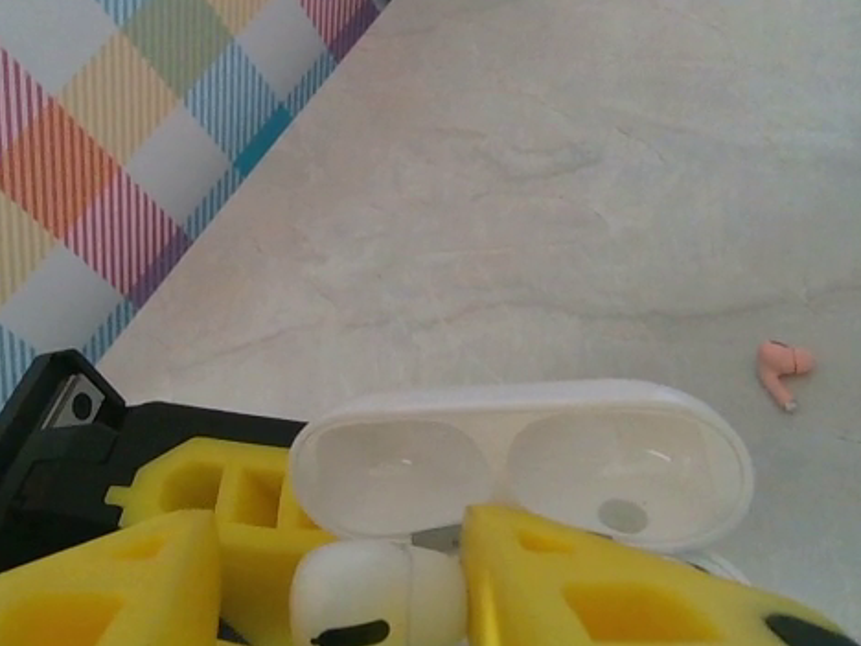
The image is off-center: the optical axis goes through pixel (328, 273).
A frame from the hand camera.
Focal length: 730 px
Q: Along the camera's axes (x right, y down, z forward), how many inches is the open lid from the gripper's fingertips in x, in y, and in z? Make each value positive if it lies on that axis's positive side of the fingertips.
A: (0.9, -0.4, 0.1)
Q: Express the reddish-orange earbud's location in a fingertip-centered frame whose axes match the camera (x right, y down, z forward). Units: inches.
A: (8.2, 0.3, 9.3)
